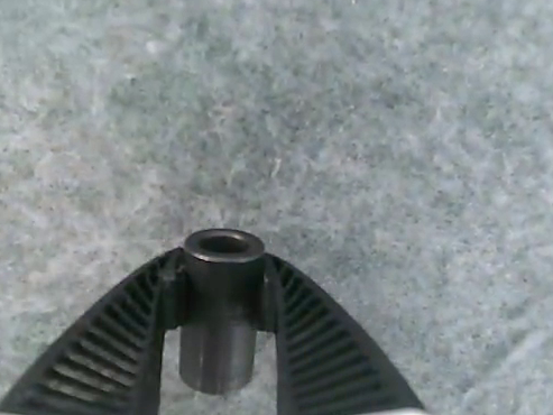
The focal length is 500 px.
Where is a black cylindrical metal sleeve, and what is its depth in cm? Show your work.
Location: (224, 263)
Opposite edges: (219, 393), (224, 229)
Span in the image = √((224 − 219)² + (393 − 229)²) = 164 px
Real span ≈ 3.9 cm
Distance from the camera = focal length × real span / span in the image = 500 × 3.9 / 164 = 11.9 cm
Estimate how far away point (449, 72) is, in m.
0.14
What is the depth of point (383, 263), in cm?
14.0
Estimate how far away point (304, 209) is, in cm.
13.7
